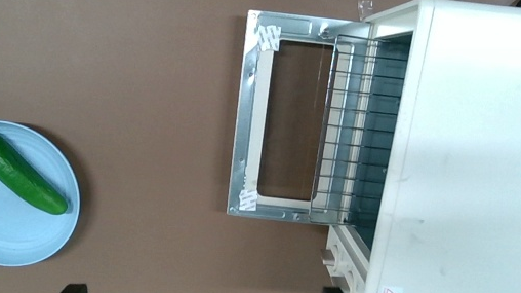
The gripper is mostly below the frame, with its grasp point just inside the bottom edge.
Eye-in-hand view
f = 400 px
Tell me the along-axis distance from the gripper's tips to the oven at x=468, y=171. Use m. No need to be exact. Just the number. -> 0.24
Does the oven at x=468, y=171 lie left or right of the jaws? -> right
